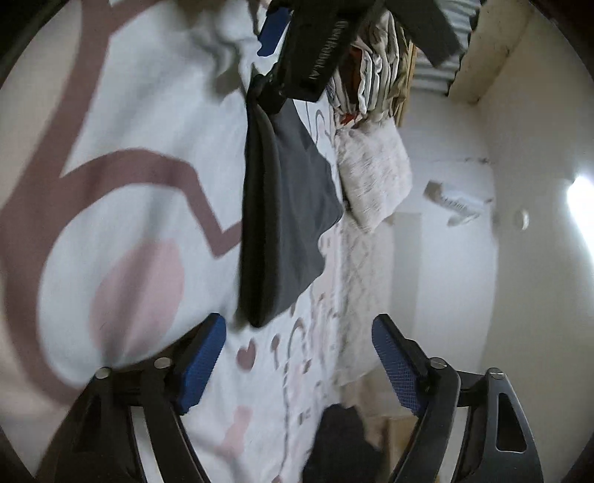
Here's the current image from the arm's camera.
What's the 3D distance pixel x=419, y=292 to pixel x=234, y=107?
About 136.1 cm.
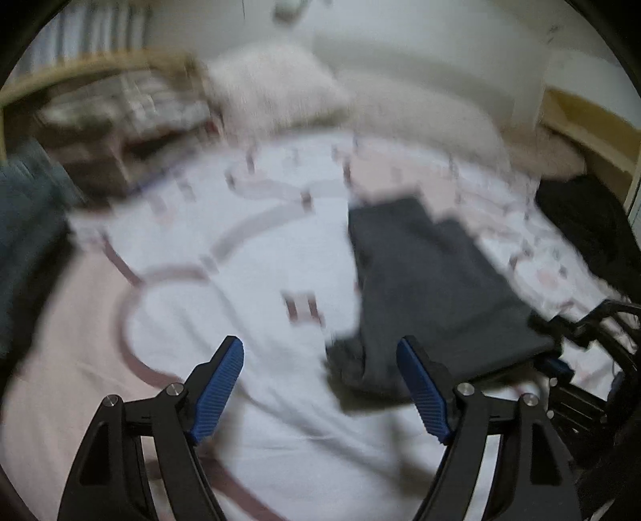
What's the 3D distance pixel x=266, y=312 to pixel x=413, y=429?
About 12.6 cm.
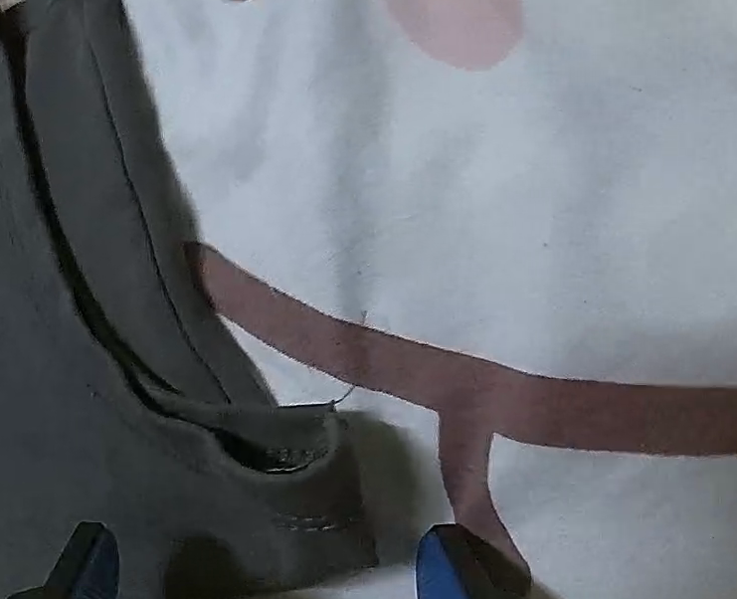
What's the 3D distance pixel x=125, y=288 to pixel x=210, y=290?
About 2.4 cm.
